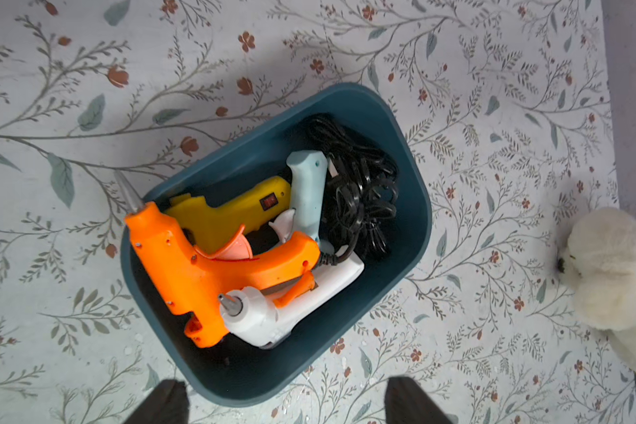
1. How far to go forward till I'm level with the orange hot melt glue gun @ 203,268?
0.112 meters
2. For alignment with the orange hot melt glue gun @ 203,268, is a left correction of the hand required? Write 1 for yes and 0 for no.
1
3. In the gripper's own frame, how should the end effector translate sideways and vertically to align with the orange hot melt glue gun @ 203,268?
left by 0.059 meters; down by 0.040 meters
